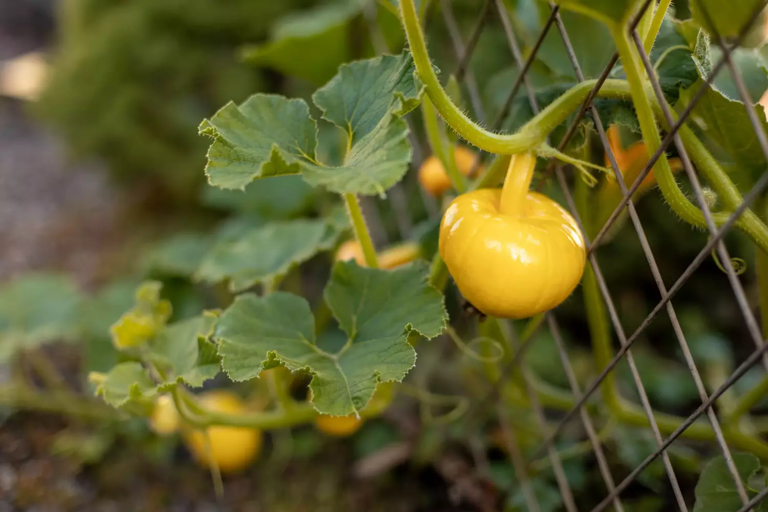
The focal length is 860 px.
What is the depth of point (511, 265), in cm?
45.3
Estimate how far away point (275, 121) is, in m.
0.505
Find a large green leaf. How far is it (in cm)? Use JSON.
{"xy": [358, 317], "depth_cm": 54.8}
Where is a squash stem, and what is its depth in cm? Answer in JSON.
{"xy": [517, 184], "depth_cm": 48.0}
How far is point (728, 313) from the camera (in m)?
1.015
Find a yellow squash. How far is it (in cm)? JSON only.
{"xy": [511, 247], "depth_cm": 45.4}
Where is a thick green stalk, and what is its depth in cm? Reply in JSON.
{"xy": [653, 131], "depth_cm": 46.0}
